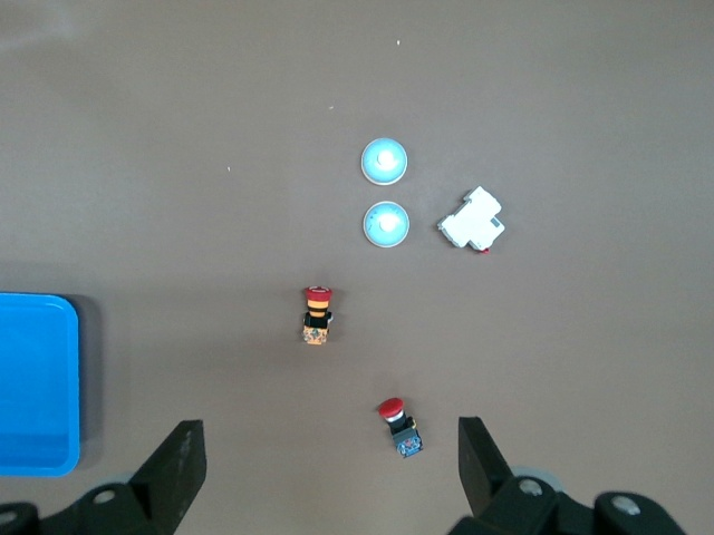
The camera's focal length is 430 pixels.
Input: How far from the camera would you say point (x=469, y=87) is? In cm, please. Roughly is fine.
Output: About 60cm.
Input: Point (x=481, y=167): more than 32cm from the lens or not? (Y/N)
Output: Y.
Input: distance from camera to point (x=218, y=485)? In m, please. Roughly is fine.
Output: It's about 0.65m away.
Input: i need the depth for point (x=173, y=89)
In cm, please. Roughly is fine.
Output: Roughly 60cm from the viewpoint.
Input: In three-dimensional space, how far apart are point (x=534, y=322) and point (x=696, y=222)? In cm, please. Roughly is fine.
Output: Approximately 27cm.
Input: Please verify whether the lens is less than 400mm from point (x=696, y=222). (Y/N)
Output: N.
